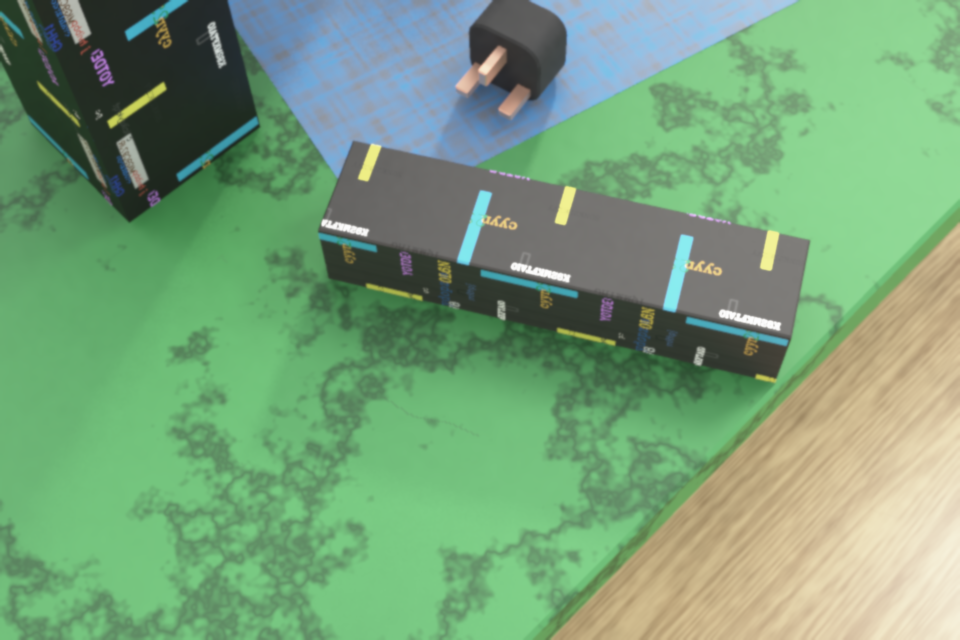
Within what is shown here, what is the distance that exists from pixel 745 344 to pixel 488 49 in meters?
0.173

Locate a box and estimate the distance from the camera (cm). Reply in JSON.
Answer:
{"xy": [565, 260], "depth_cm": 53.2}

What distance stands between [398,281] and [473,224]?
0.041 metres

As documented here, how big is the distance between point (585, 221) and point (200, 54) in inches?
6.43

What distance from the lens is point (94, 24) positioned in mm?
497

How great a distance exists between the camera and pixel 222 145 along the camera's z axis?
599 mm

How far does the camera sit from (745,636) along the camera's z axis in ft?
4.380

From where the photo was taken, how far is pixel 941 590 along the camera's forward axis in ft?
4.439

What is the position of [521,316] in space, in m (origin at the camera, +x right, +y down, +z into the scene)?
(0.016, -0.001, 0.556)

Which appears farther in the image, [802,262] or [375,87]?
[375,87]

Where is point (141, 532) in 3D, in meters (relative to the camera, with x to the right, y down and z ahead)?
(-0.126, 0.079, 0.523)

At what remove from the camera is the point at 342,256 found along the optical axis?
1.816 ft

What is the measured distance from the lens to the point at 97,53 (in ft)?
1.664

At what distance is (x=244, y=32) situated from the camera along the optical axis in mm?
637

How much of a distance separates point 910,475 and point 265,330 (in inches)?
39.51

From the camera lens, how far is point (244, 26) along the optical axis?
0.639m

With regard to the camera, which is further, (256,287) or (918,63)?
(918,63)
